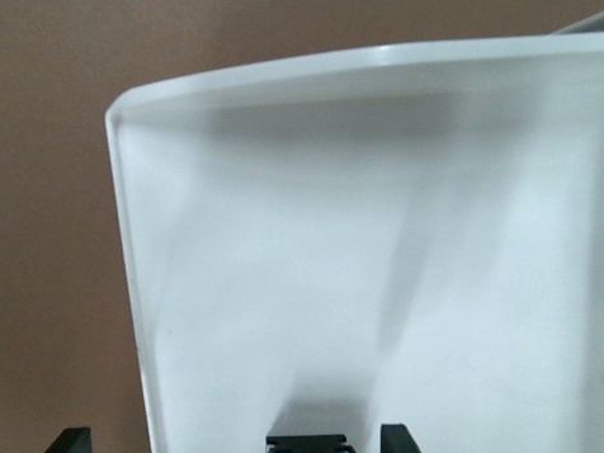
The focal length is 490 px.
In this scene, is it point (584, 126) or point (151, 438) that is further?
point (584, 126)

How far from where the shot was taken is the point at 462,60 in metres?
0.13

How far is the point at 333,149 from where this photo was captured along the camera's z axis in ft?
0.59

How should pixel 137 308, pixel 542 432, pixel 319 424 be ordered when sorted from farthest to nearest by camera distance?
pixel 542 432 → pixel 319 424 → pixel 137 308

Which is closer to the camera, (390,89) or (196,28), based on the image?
(390,89)

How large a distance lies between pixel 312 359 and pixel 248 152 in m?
0.08

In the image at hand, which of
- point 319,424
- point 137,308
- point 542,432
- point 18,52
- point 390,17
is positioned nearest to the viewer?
point 137,308

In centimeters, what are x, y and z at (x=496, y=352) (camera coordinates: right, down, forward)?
(7.9, 5.1, 20.3)

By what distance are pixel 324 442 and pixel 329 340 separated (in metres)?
0.04

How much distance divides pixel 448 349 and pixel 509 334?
0.03m

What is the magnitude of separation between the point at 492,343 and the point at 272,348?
9.1 cm

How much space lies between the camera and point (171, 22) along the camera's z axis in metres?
0.30

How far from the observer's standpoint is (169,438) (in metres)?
0.18

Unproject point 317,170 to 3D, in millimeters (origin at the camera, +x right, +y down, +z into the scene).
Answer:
(5, -20, 179)

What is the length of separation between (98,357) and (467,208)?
241 mm

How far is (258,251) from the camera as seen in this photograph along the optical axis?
0.18 meters

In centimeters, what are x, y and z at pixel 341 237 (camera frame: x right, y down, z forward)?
(1.4, 0.4, 18.3)

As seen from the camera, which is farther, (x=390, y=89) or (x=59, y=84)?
(x=59, y=84)

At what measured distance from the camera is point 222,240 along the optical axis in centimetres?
17.4

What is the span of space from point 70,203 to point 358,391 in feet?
0.69

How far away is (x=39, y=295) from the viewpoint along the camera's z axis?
293 millimetres

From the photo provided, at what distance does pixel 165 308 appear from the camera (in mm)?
171

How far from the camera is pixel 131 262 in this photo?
0.17 meters
